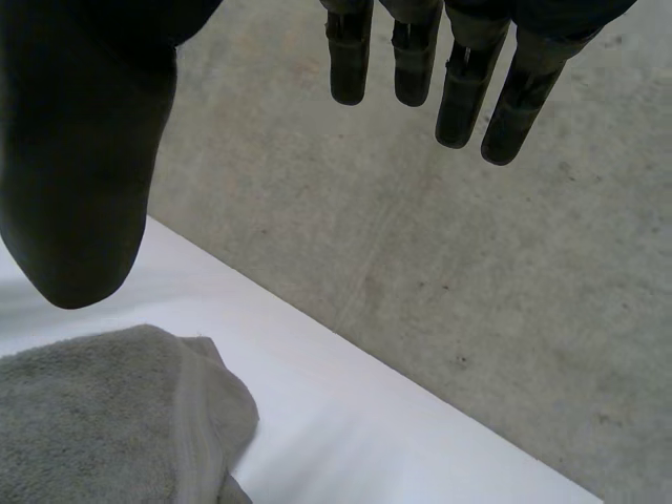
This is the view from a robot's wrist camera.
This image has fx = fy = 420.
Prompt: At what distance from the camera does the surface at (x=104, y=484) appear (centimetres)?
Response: 27

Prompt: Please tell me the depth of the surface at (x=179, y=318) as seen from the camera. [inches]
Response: 23

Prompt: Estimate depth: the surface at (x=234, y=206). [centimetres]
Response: 82

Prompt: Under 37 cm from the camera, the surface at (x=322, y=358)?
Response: Nope.

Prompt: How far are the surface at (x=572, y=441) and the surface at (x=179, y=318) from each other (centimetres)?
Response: 60

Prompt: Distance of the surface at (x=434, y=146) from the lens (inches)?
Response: 26

